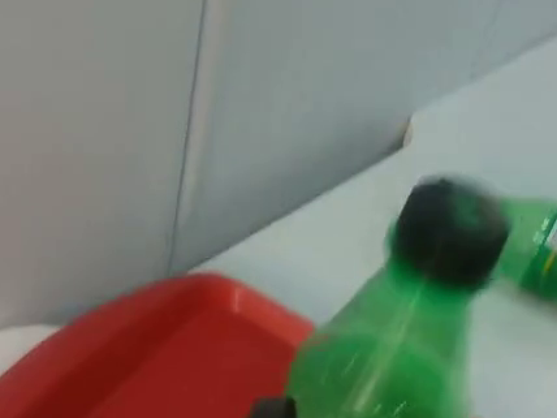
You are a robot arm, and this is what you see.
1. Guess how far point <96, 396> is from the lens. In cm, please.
42.5 cm
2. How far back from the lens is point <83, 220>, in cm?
46.0 cm
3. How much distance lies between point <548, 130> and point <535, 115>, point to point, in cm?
2.8 cm
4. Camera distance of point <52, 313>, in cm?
48.7 cm
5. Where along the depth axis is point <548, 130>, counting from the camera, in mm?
774 mm
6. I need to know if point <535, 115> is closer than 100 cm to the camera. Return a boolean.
true
